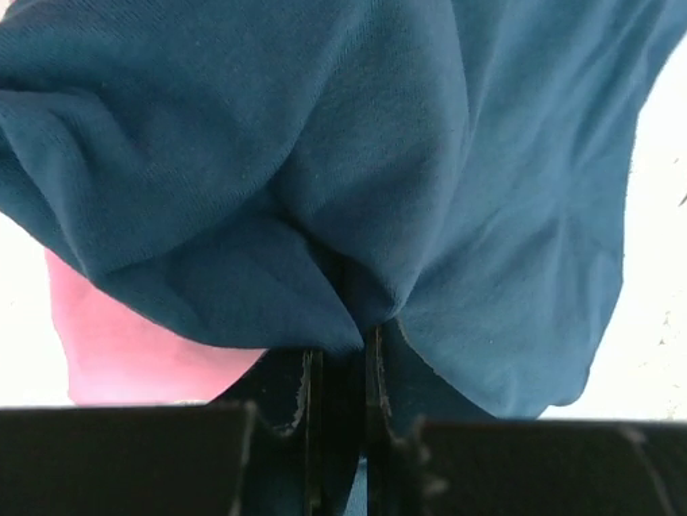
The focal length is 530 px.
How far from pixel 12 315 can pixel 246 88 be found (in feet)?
0.715

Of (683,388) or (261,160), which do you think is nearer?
(261,160)

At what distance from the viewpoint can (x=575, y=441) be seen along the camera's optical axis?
0.033 metres

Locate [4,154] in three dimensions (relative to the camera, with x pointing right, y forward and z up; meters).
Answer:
(-0.062, 0.096, 0.019)

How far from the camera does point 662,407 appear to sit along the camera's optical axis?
1.650 ft

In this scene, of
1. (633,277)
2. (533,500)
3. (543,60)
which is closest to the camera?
(533,500)

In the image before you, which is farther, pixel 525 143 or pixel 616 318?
pixel 616 318

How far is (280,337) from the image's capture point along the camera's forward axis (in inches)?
4.23

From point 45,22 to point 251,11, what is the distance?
0.037m

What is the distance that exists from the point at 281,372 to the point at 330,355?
1.3 cm

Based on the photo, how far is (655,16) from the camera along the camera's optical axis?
263 millimetres

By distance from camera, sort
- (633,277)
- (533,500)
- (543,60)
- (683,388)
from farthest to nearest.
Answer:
1. (683,388)
2. (633,277)
3. (543,60)
4. (533,500)

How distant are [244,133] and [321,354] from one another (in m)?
0.047

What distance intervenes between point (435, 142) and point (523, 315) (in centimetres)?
17.4

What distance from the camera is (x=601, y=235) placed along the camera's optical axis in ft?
1.021

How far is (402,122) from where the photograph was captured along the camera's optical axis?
120 millimetres

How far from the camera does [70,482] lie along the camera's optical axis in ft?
0.105

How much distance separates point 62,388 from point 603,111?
0.320 m

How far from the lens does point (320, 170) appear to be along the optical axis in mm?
121

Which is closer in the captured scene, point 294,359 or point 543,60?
point 294,359

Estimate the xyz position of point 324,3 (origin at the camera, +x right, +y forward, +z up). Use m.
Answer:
(-0.004, 0.107, 0.052)

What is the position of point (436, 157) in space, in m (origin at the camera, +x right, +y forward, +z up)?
(0.022, 0.125, 0.024)

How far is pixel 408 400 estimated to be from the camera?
0.078 metres
